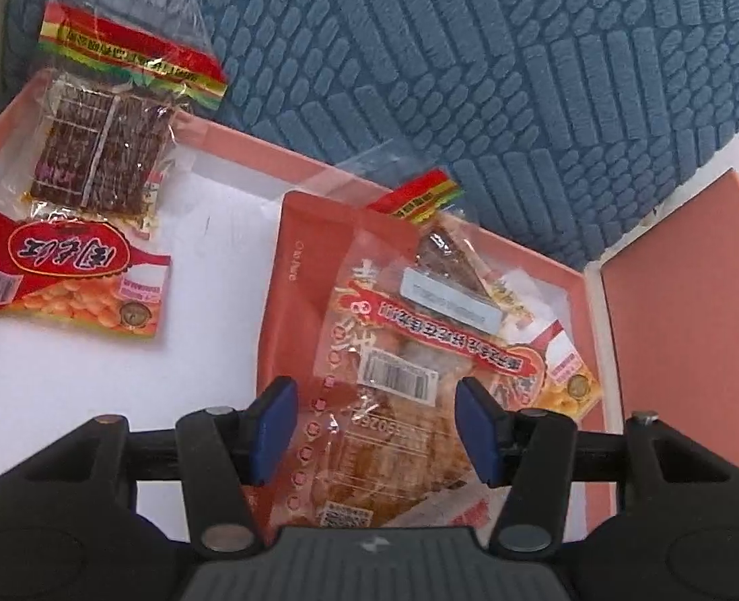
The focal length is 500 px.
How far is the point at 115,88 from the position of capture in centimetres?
18.7

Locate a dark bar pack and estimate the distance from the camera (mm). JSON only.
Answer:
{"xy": [103, 151], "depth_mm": 192}

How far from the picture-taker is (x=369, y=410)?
18.3 cm

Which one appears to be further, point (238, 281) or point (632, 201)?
point (632, 201)

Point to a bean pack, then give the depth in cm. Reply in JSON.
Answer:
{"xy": [62, 279], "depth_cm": 17.3}

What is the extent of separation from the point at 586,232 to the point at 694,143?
88mm

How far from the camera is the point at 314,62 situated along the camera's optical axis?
208 mm

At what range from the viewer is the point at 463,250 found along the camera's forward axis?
23.1 cm

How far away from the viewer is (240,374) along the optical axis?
20.0 centimetres

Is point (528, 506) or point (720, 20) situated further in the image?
point (720, 20)

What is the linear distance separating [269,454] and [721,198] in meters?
0.282

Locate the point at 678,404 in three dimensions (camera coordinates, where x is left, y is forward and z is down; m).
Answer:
(-0.172, 0.242, 0.061)

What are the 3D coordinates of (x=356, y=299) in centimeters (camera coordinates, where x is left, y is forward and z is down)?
(0.5, 19.6, 0.0)

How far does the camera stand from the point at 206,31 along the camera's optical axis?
0.622ft

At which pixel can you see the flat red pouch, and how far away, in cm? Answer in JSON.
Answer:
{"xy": [305, 279], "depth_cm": 19.5}

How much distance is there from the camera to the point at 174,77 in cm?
19.6

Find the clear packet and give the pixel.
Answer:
(398, 387)

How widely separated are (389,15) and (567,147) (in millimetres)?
114

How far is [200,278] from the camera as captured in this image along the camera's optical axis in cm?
21.0

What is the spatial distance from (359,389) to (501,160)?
0.471ft

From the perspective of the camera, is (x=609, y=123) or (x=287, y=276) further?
(x=609, y=123)
